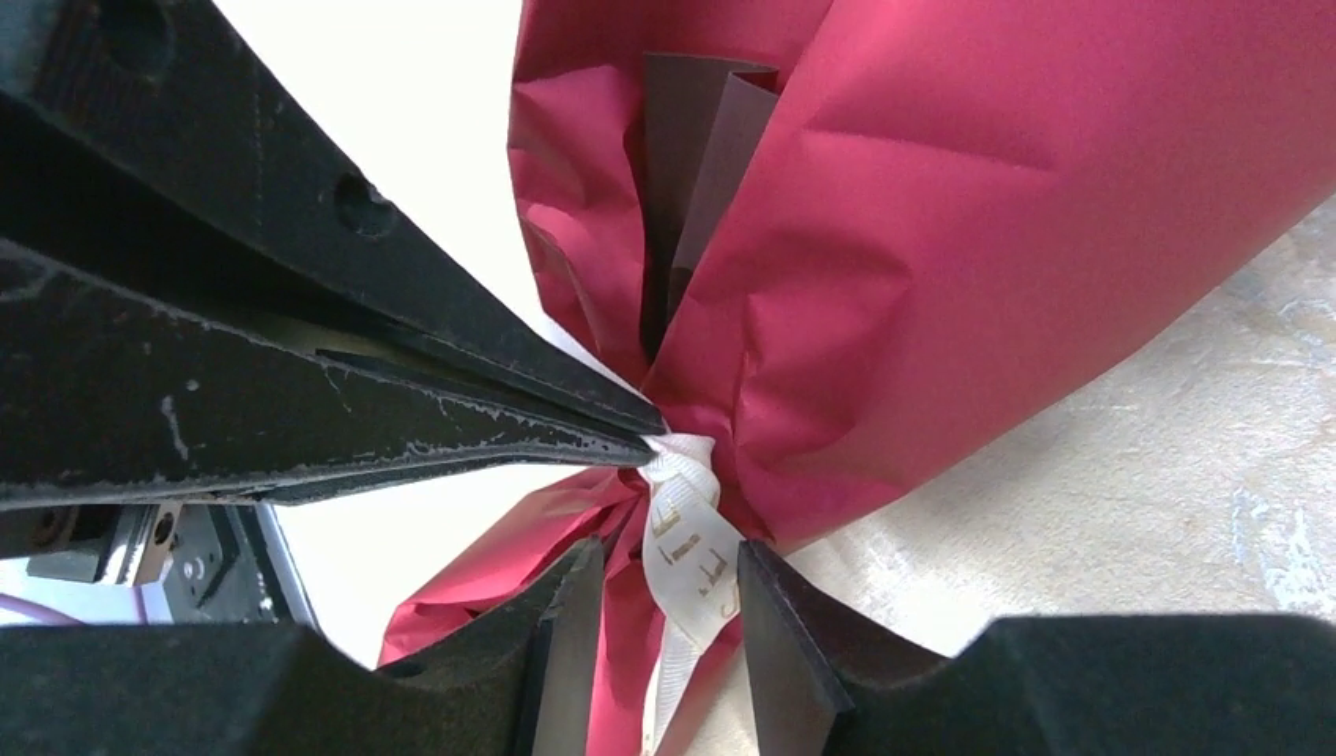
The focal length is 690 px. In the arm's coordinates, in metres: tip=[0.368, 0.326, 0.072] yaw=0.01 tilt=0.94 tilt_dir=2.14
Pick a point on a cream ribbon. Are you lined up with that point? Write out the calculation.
Cream ribbon: pixel (693, 539)
Where the gripper would land if lowered straight down: (682, 550)
Error right in the picture ≈ 0.001 m
Error up in the picture ≈ 0.002 m
Picture right, in the arm's axes = (cos(yaw), sin(yaw)) = (cos(0.01), sin(0.01)) = (1.000, 0.010)
Picture up, in the arm's axes = (-sin(yaw), cos(yaw)) = (-0.010, 1.000)
Move = error right × picture right + error up × picture up = 0.001 × (1.000, 0.010) + 0.002 × (-0.010, 1.000) = (0.001, 0.002) m
New position = tip + move = (0.368, 0.326) + (0.001, 0.002) = (0.369, 0.328) m
Length of the move = √(0.001² + 0.002²) = 0.002 m
Lined up (within 0.02 m)? 0.002 < 0.02, so yes
